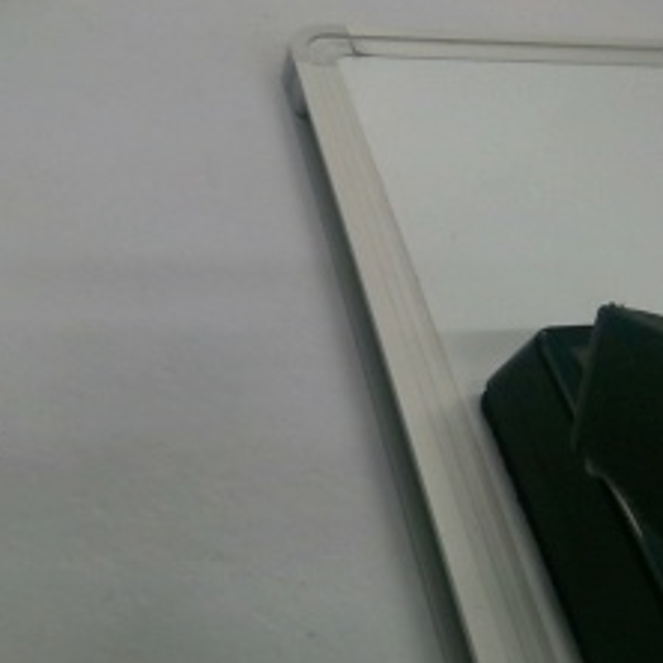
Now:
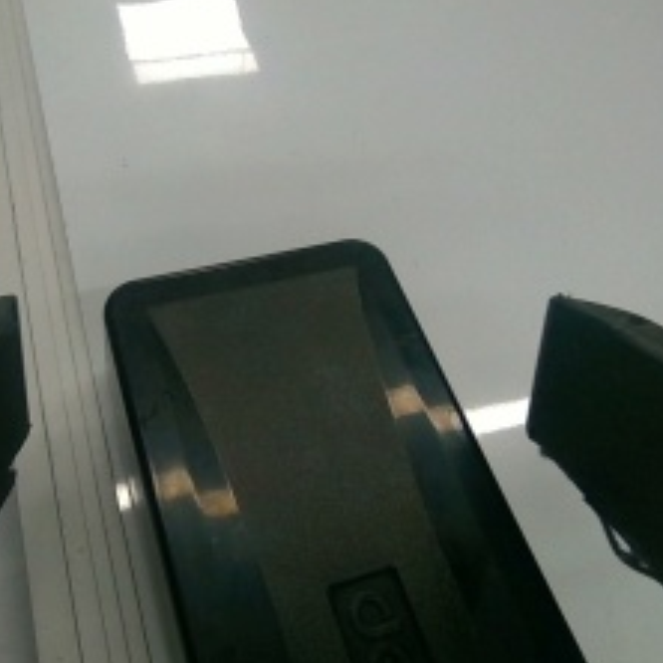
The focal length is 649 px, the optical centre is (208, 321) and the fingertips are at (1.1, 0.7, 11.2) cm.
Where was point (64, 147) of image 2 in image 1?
[405, 218]
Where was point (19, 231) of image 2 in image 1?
[386, 280]
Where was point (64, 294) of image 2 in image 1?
[428, 332]
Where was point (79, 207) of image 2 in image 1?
[426, 266]
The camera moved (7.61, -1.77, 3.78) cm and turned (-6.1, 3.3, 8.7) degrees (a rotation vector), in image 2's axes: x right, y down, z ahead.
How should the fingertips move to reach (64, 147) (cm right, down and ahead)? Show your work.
Match in image 1: (405, 218)
Lens distortion: small
Corrected for the turn = (405, 218) rotated by (6.1, -3.3, -8.7) degrees = (346, 122)
Parallax in x = 346 - 64 = 282 px
Pixels from centre = 346 - 208 = 138 px
Depth = (focal length * move right - pixels from centre * move ahead) / parallax = (649 * 7.61 - 138 * 3.78) / 282 = (4938.89 - 521.64) / 282 = 4417.25 / 282 = 15.7 cm
Right of the camera = (x - centre x) * depth / focal length = (64 - 208) * 15.7 / 649 = -3.5 cm
Down from the camera = (y - centre y) * depth / focal length = (147 - 321) * 15.7 / 649 = -4.2 cm
From the fingertips = (right, down, depth) - fingertips = (-3.5, -4.2, 15.7) - (1.1, 0.7, 11.2) = (-4.6, -4.9, 4.5) cm
If I closed now, would that point be between the fingertips? no
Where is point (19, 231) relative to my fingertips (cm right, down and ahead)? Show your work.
Match in image 1: (386, 280)
Lens distortion: small
Corrected for the turn = (386, 280) rotated by (6.1, -3.3, -8.7) degrees = (335, 187)
Parallax in x = 335 - 19 = 316 px
Pixels from centre = 335 - 208 = 127 px
Depth = (focal length * move right - pixels from centre * move ahead) / parallax = (649 * 7.61 - 127 * 3.78) / 316 = (4938.89 - 480.06) / 316 = 4458.83 / 316 = 14.1 cm
Right of the camera = (x - centre x) * depth / focal length = (19 - 208) * 14.1 / 649 = -4.1 cm
Down from the camera = (y - centre y) * depth / focal length = (231 - 321) * 14.1 / 649 = -2.0 cm
From the fingertips = (right, down, depth) - fingertips = (-4.1, -2.0, 14.1) - (1.1, 0.7, 11.2) = (-5.2, -2.7, 2.9) cm
If I closed now, would that point be between the fingertips? no
